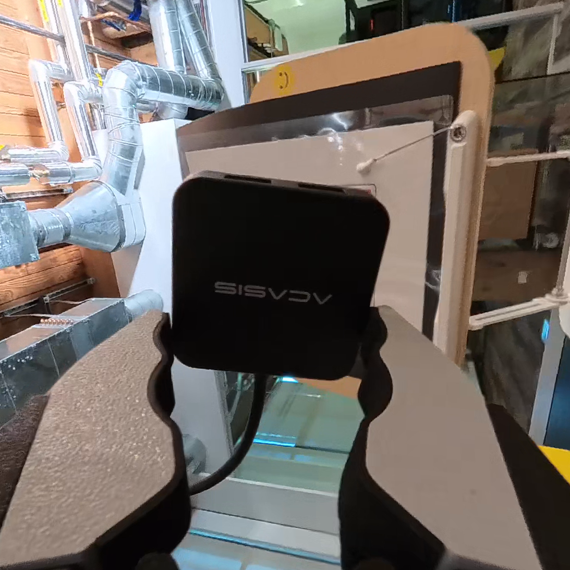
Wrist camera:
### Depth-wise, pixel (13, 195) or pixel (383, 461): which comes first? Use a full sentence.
Of pixel (13, 195) and pixel (383, 461), nearest the camera position is pixel (383, 461).

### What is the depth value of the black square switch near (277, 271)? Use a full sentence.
The black square switch near (277, 271) sits 12 cm from the camera.

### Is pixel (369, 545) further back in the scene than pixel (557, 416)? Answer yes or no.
No

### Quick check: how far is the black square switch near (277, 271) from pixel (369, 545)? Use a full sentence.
In the real scene, the black square switch near (277, 271) and pixel (369, 545) are separated by 8 cm, point to point.

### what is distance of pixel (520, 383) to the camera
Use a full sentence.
The camera is separated from pixel (520, 383) by 368 cm.

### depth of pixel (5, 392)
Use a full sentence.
The distance between the lens and pixel (5, 392) is 193 cm.

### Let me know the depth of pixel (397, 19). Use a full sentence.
In this image, the depth of pixel (397, 19) is roughly 549 cm.

